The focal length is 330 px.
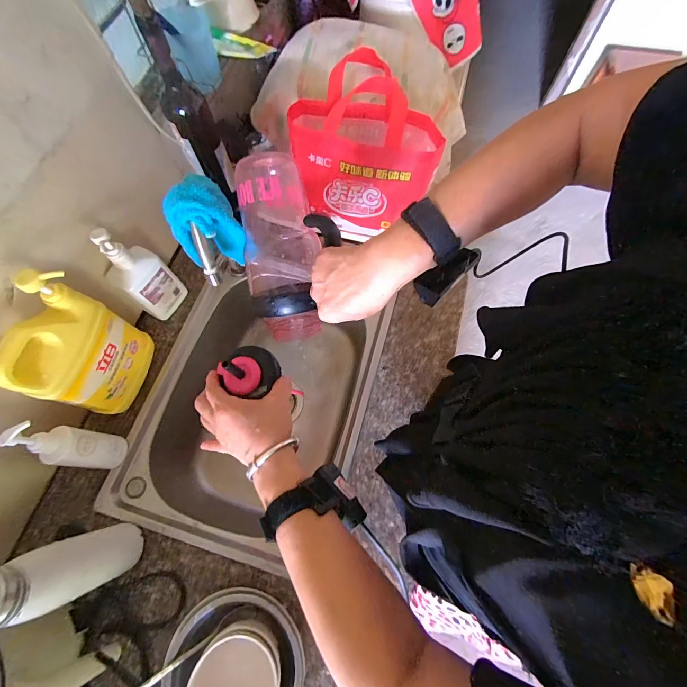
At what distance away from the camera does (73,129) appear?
41.5 cm

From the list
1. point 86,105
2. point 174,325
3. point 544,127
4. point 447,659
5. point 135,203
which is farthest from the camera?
point 174,325

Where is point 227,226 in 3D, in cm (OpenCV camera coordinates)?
(-15.2, -15.3, 43.6)

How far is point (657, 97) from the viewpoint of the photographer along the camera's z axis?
0.20 meters

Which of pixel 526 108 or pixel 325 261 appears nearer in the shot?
pixel 325 261

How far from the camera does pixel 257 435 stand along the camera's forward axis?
12.86 inches

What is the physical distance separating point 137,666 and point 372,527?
368mm

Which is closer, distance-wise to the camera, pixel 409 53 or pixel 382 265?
pixel 382 265

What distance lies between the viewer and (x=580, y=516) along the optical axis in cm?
18.2

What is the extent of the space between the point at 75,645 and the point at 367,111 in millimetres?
866

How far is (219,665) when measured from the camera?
41.3 centimetres

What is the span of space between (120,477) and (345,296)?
492 mm

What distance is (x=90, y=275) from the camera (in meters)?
0.51

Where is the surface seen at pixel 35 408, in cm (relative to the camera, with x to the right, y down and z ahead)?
(-43.3, 9.1, 46.8)

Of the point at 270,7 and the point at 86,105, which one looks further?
the point at 270,7

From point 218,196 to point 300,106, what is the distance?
0.25m

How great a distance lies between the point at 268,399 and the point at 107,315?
304 mm

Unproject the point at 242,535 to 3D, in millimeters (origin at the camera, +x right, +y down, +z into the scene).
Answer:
(-161, 308, 533)

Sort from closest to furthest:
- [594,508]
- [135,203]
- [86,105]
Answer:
1. [594,508]
2. [86,105]
3. [135,203]

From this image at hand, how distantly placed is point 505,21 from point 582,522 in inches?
81.06

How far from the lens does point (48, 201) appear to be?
16.62 inches

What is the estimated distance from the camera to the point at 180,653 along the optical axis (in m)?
0.42

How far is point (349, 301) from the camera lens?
0.33m
